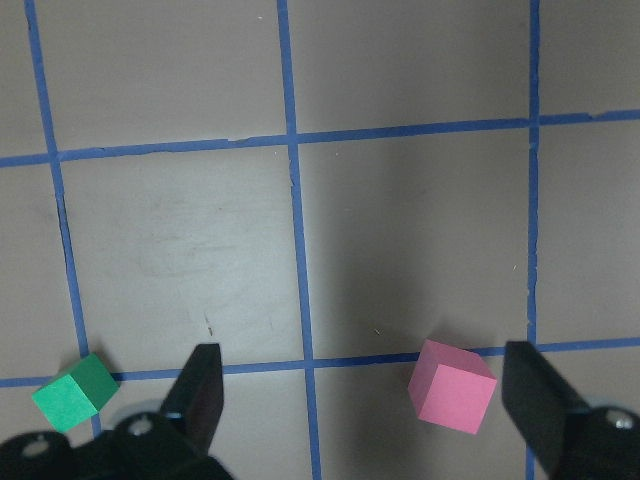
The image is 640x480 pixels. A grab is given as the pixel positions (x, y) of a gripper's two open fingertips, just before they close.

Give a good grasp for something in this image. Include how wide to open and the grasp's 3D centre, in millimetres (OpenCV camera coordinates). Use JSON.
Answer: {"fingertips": [[53, 360], [106, 414]], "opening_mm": 78, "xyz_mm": [-258, 156, 487]}

